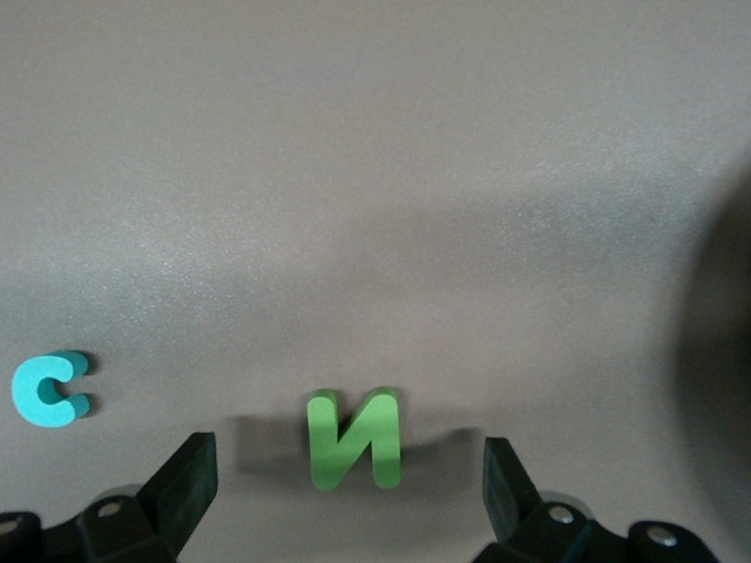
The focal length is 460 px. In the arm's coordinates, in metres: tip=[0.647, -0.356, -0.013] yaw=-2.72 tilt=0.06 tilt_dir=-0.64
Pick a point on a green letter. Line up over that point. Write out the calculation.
Green letter: pixel (373, 427)
Spot straight below the gripper: (350, 458)
Gap right in the picture ≈ 0.010 m
Gap up in the picture ≈ 0.017 m
Picture right, in the arm's axes = (cos(yaw), sin(yaw)) = (cos(-2.72), sin(-2.72)) = (-0.912, -0.409)
Picture up, in the arm's axes = (-sin(yaw), cos(yaw)) = (0.409, -0.912)
Move = gap right * picture right + gap up * picture up = 0.010 * (-0.912, -0.409) + 0.017 * (0.409, -0.912) = (-0.002, -0.020) m
New position = tip + move = (0.647, -0.356) + (-0.002, -0.020) = (0.645, -0.376) m
Distance to move = sqrt((-0.002)^2 + (-0.020)^2) = 0.02010 m
Already lined up (within 0.02 m)? 0.02010 >= 0.02, so no
